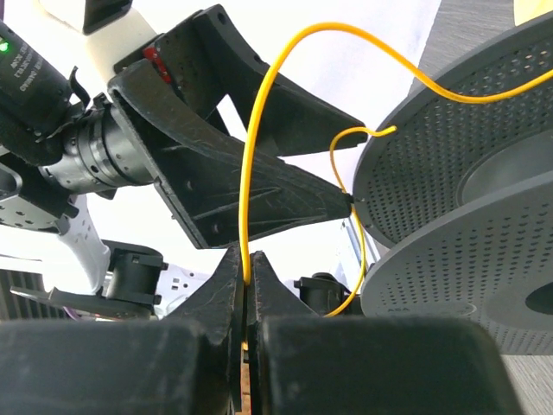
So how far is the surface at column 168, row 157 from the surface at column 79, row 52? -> approximately 6.8cm
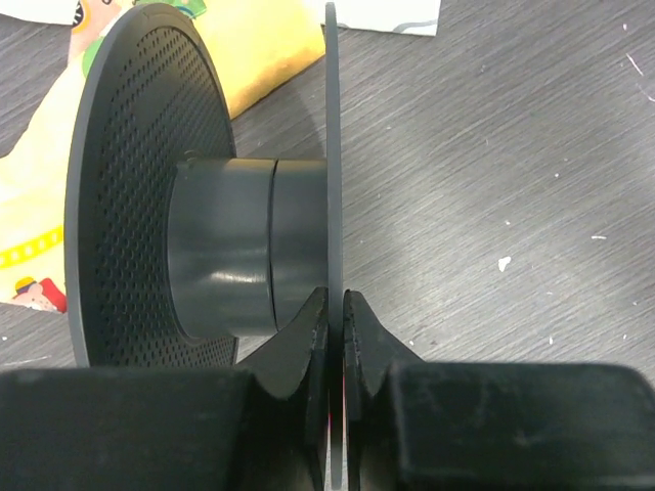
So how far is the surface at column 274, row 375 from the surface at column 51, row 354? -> approximately 32.2cm
